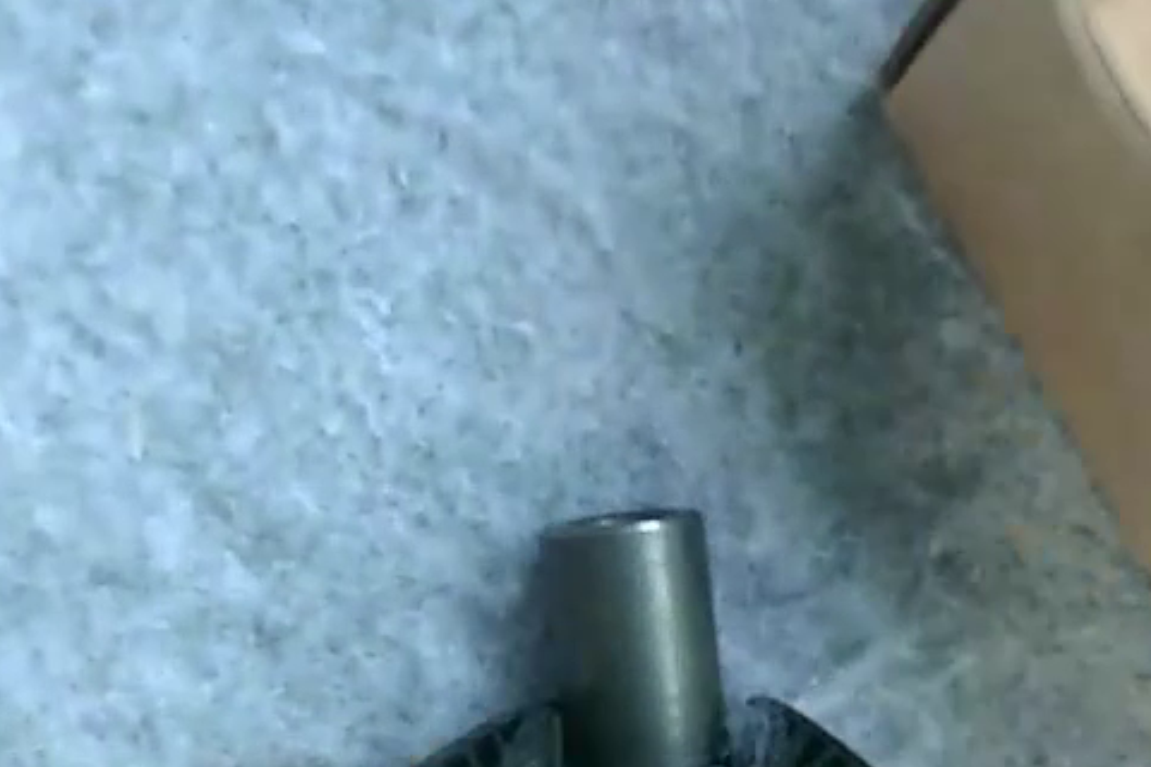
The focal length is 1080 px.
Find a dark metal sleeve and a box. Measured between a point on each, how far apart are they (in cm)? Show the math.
Dark metal sleeve: pixel (629, 578), depth ≈ 10.3 cm
Box: pixel (1087, 99), depth ≈ 7.9 cm
Gap in the image plane ≈ 5.0 cm
Depth gap = 10.3 − 7.9 = 2.4 cm
Straight-line distance = √(gap in the image plane² + depth gap²) = √(5.0² + 2.4²) = 5.5 cm
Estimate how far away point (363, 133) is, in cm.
11.8
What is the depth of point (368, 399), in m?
0.120
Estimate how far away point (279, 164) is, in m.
0.118
